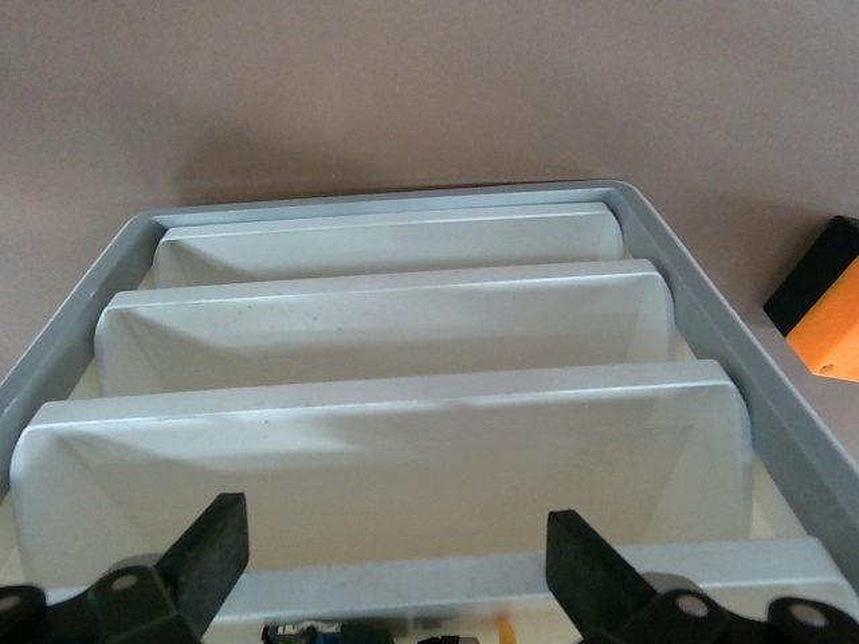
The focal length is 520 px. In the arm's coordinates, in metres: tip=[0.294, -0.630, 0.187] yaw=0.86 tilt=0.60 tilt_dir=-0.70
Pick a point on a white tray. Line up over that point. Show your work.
White tray: at (431, 322)
Going straight down, the gripper lands at: (401, 524)
Error right in the image: about 0.012 m
Error up in the image: about -0.002 m
Image right, in the arm's axes = (cos(yaw), sin(yaw)) = (cos(0.86), sin(0.86)) = (0.652, 0.758)
Image up, in the arm's axes = (-sin(yaw), cos(yaw)) = (-0.758, 0.652)
Move = error right * image right + error up * image up = 0.012 * (0.652, 0.758) + (-0.002) * (-0.758, 0.652) = (0.009, 0.008) m
New position = tip + move = (0.294, -0.630) + (0.009, 0.008) = (0.303, -0.622) m
Distance to move = sqrt(0.009^2 + 0.008^2) = 0.012 m
Lined up already (within 0.02 m)? 0.012 < 0.02, so yes
